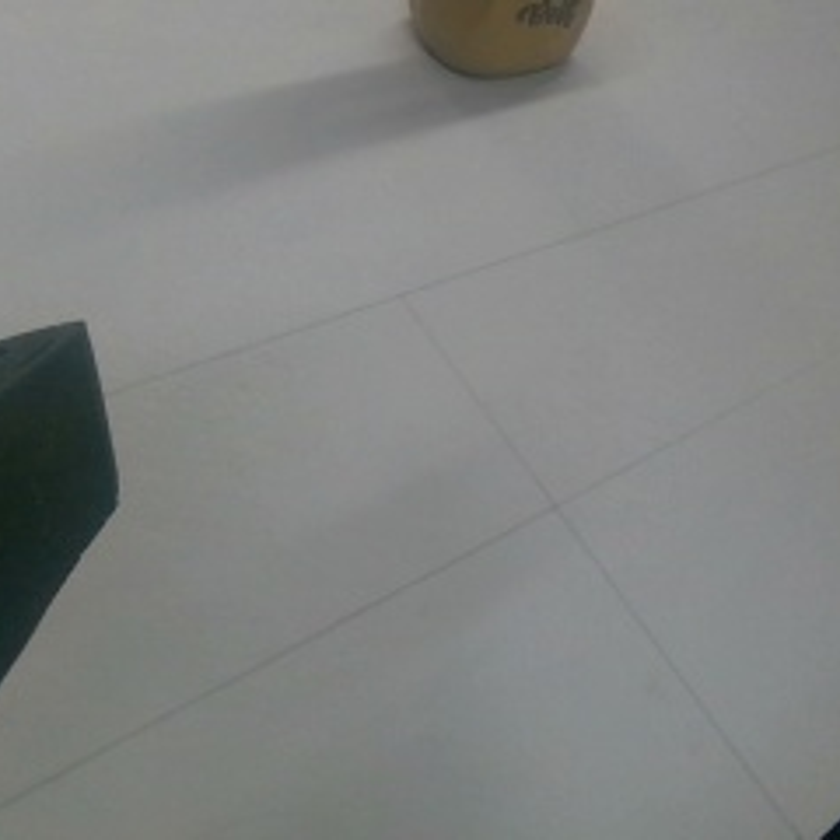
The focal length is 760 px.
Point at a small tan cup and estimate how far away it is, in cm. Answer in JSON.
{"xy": [491, 36], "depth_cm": 33.1}
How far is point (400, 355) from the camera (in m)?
0.253
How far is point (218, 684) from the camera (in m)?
0.185
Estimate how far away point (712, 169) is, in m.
0.348
